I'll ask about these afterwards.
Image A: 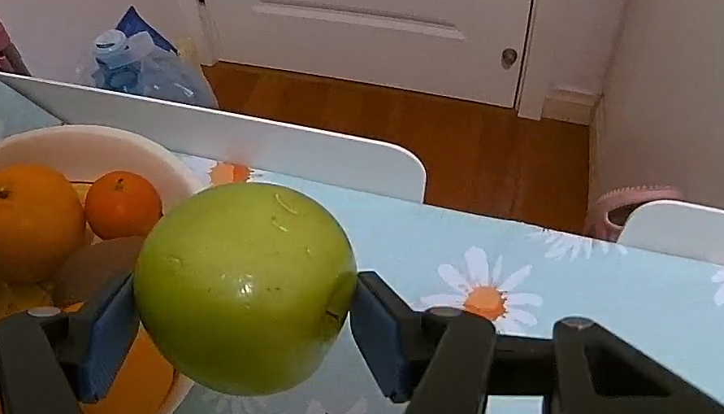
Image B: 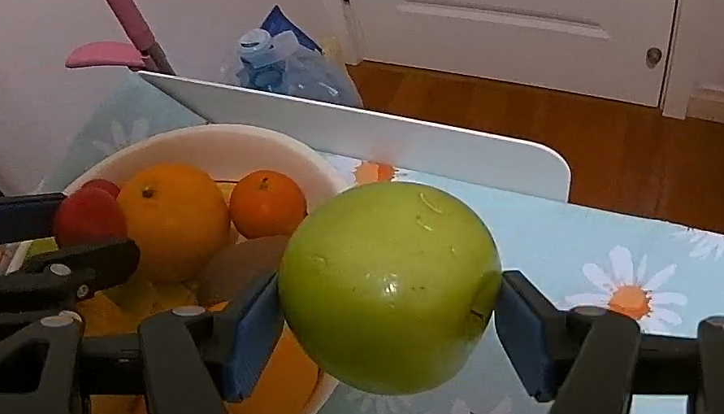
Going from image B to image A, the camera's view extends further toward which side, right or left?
right
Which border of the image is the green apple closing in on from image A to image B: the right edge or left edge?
right edge
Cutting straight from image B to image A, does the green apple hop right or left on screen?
left
